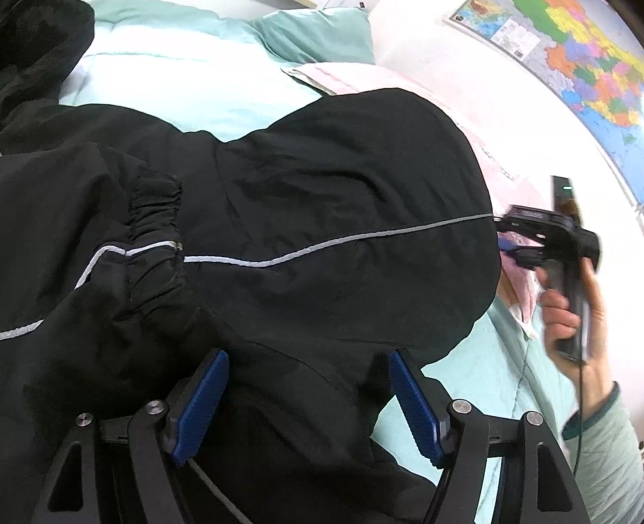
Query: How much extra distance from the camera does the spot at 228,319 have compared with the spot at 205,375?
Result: 1.5 inches
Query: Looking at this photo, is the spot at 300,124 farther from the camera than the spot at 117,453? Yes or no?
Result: Yes
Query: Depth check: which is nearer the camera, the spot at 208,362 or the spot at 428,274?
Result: The spot at 208,362
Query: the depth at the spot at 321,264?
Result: 5.8 inches
